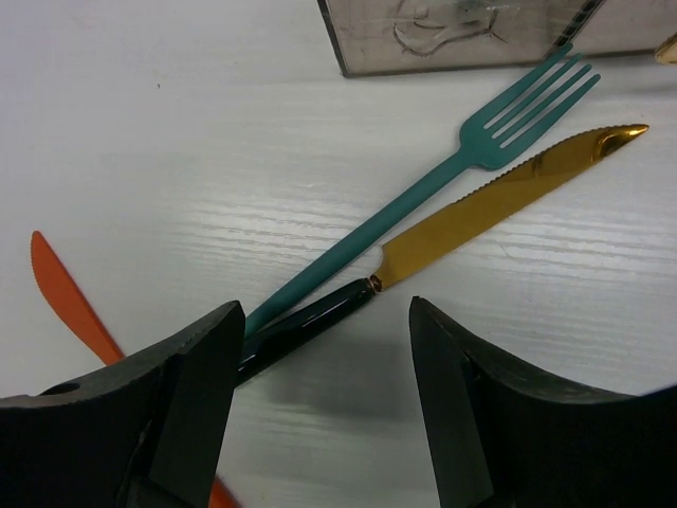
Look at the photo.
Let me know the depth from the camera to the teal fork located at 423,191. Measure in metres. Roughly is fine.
0.16
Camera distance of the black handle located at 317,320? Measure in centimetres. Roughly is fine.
16
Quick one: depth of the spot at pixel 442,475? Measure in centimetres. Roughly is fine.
11
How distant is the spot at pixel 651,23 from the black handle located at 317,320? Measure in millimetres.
145
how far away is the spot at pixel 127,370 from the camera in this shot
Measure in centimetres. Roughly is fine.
9
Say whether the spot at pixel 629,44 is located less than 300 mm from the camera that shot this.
yes
